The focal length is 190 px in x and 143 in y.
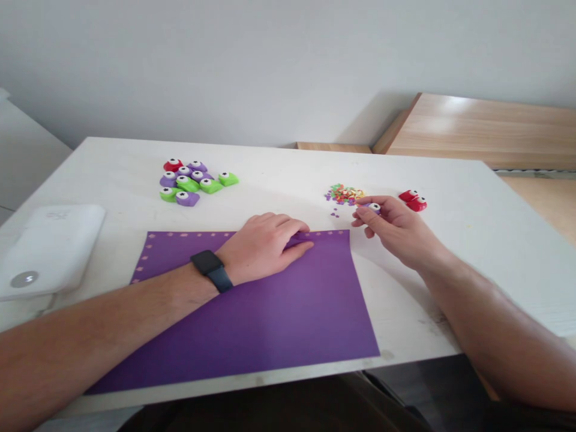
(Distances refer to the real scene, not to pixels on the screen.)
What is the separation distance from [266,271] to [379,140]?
993mm

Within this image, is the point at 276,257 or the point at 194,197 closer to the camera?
the point at 276,257

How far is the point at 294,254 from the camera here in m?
0.262

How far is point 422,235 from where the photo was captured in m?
0.217

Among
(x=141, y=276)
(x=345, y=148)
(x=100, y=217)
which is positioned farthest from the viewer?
(x=345, y=148)

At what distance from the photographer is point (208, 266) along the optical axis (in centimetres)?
20.7

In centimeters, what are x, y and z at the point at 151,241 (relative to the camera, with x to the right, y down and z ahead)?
(-19.3, 4.7, 27.2)

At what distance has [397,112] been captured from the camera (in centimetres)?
77.2

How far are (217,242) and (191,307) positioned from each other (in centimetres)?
11.2

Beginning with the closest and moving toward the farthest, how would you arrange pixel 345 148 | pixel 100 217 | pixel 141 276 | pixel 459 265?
pixel 459 265, pixel 141 276, pixel 100 217, pixel 345 148

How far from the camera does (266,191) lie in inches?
13.97

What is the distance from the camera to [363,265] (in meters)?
0.294

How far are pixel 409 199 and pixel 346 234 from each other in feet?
0.641

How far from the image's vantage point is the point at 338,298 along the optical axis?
0.251 meters

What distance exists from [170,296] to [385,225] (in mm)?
259

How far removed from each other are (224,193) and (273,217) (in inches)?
5.10

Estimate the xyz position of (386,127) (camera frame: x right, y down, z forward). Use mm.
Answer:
(455, -538, 833)

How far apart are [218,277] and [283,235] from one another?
0.309ft

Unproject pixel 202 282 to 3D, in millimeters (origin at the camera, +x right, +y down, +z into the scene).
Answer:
(-89, 92, 200)

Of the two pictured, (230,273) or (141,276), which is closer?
(230,273)

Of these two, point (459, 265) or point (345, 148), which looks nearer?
point (459, 265)

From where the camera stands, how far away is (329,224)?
32.6 centimetres

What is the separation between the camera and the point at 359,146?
0.968 metres
